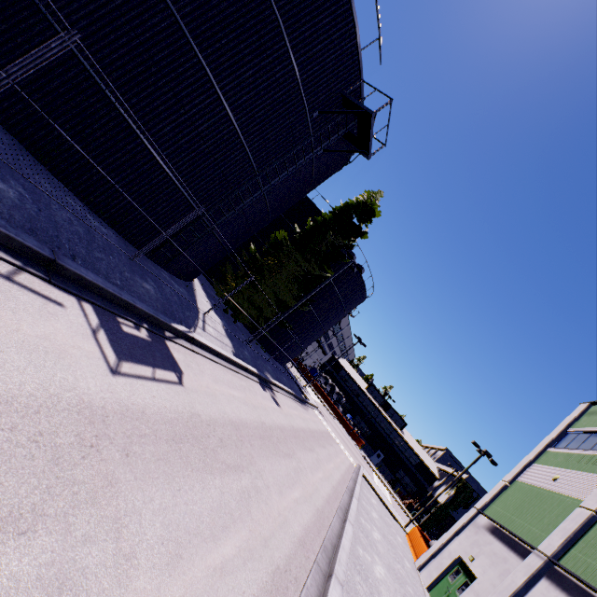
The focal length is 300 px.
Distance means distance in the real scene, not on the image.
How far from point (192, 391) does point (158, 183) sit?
7.90 meters

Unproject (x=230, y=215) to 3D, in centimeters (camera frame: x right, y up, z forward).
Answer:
(-310, 383, 1369)

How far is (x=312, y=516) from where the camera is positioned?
8.97 metres

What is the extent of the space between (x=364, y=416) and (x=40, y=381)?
64.3 meters

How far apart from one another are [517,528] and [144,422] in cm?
1827

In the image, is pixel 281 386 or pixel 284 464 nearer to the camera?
pixel 284 464

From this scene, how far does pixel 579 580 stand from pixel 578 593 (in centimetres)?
35

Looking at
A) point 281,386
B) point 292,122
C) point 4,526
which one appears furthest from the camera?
point 281,386

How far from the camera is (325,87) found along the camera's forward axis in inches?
490

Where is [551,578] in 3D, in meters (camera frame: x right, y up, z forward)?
(8.88, -9.82, 10.46)

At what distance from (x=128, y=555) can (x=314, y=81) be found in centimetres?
1475

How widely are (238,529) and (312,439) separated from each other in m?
13.9

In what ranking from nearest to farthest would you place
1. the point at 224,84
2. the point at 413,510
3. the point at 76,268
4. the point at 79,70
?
1. the point at 76,268
2. the point at 79,70
3. the point at 224,84
4. the point at 413,510

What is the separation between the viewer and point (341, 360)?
7175 cm

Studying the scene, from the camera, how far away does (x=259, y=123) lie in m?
11.9

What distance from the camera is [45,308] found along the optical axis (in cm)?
486

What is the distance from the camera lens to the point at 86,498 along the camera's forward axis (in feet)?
10.7

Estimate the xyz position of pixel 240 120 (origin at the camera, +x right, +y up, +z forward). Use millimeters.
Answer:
(-2222, 6772, 11375)

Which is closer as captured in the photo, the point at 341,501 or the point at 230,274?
the point at 341,501

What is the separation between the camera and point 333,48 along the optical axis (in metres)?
11.7

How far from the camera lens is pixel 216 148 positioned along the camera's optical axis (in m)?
11.5

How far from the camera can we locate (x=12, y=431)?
3068 mm

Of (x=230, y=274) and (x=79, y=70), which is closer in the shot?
(x=79, y=70)
